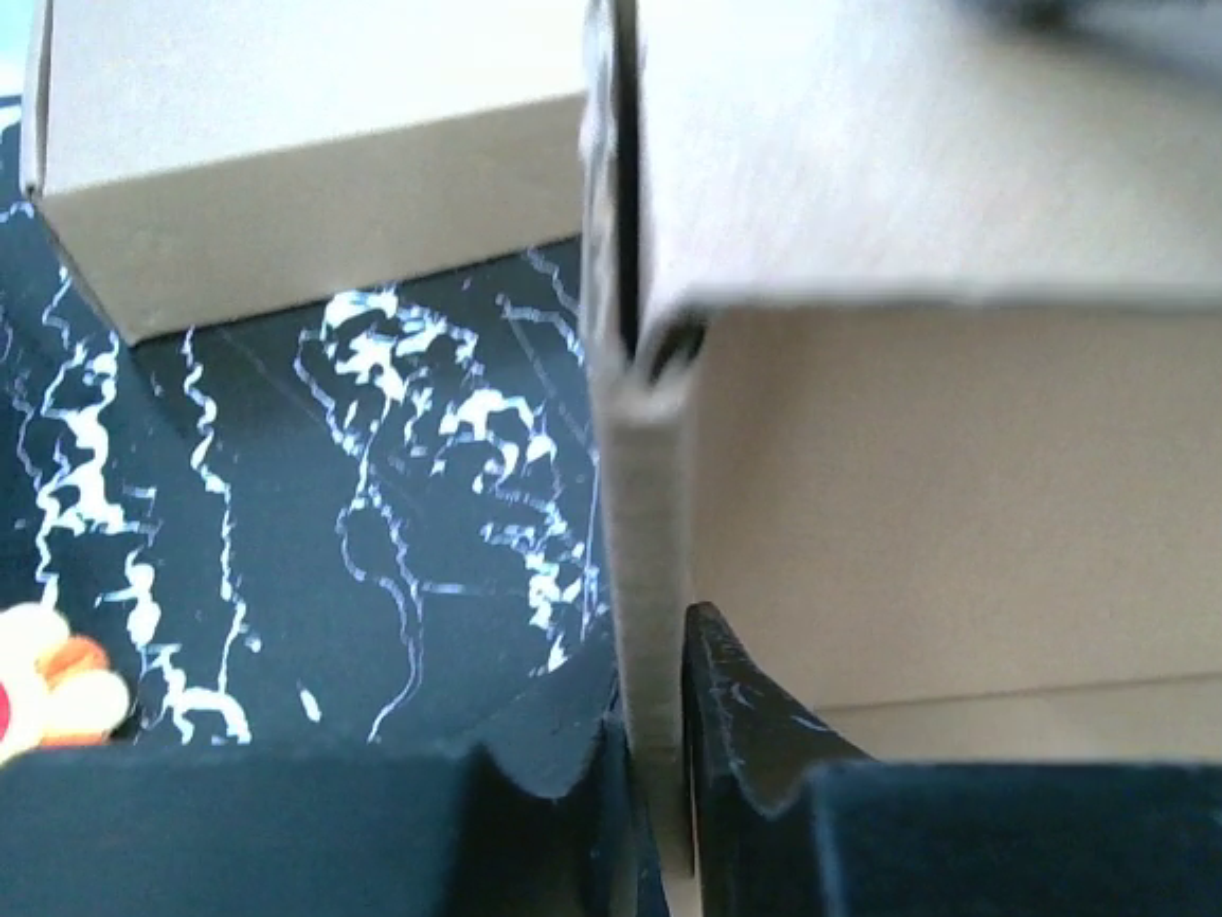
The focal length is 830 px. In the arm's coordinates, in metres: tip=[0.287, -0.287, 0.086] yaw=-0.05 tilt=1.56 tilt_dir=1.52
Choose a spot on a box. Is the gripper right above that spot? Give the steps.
Box: pixel (238, 157)
Where the gripper would land: (665, 789)
Offset right in the picture ~ -0.149 m
Offset up in the picture ~ 0.191 m
Picture right, in the arm's axes = (cos(yaw), sin(yaw)) = (cos(-0.05), sin(-0.05)) = (0.999, -0.050)
Picture up, in the arm's axes = (-sin(yaw), cos(yaw)) = (0.050, 0.999)
Move = offset right * picture right + offset up * picture up = -0.149 * (0.999, -0.050) + 0.191 * (0.050, 0.999) = (-0.139, 0.198) m
Target = tip + move = (0.287, -0.287) + (-0.139, 0.198) = (0.148, -0.089) m
Length of the move = sqrt((-0.139)**2 + 0.198**2) = 0.242 m
Lined up (within 0.02 m)? 0.242 >= 0.02, so no
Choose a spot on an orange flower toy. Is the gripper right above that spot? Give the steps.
Orange flower toy: pixel (64, 697)
Where the gripper would land: (665, 789)
Offset right in the picture ~ -0.153 m
Offset up in the picture ~ 0.016 m
Picture right, in the arm's axes = (cos(yaw), sin(yaw)) = (cos(-0.05), sin(-0.05)) = (0.999, -0.050)
Picture up, in the arm's axes = (-sin(yaw), cos(yaw)) = (0.050, 0.999)
Move = offset right * picture right + offset up * picture up = -0.153 * (0.999, -0.050) + 0.016 * (0.050, 0.999) = (-0.152, 0.024) m
Target = tip + move = (0.287, -0.287) + (-0.152, 0.024) = (0.135, -0.263) m
Length of the move = sqrt((-0.152)**2 + 0.024**2) = 0.154 m
Lined up (within 0.02 m)? 0.154 >= 0.02, so no
